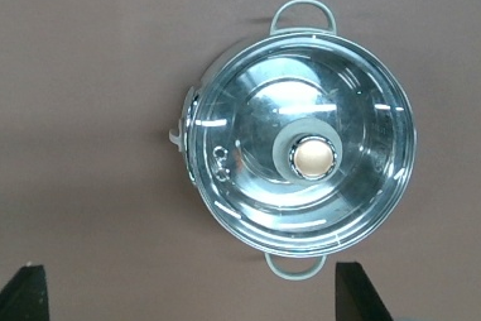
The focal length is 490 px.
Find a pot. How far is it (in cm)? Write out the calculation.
Position in the image: (294, 137)
Edge pixels: (217, 220), (379, 62)
Size in pixels = sqrt((379 - 217)^2 + (220 - 62)^2) = 226 px
Actual size ≈ 23.9 cm
Depth = focal length * actual size / size in pixels = 490 * 23.9 / 226 = 51.8 cm
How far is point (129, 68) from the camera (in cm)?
63.2
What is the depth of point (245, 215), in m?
0.55
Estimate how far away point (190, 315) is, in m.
0.66
